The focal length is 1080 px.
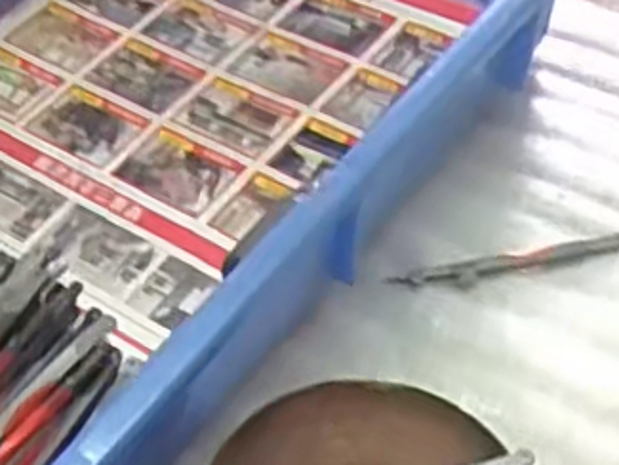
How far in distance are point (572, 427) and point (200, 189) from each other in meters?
0.20

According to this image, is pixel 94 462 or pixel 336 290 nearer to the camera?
pixel 94 462

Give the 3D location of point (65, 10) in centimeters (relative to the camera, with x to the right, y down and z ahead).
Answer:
(-13.6, -12.3, 58.8)

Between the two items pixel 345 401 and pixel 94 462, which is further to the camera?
pixel 345 401

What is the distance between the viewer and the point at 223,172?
0.50 meters

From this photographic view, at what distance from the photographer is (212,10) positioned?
586mm

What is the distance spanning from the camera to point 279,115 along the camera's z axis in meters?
0.53

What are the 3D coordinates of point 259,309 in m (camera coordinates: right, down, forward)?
(-0.018, 0.028, 0.384)

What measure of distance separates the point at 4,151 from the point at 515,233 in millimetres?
245

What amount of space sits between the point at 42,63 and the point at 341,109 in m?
0.16

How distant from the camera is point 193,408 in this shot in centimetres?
39.0

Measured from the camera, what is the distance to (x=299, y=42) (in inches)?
22.47

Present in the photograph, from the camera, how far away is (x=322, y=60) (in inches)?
22.12

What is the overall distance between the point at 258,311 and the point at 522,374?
4.54 inches

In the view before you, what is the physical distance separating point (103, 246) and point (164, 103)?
0.317ft

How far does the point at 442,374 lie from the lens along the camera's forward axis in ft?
1.41

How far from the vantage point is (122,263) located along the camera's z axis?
1.543 feet

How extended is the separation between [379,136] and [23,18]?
26.4 centimetres

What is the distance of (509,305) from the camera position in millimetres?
454

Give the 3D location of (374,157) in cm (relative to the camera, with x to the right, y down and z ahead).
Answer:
(2.4, -2.9, 41.2)
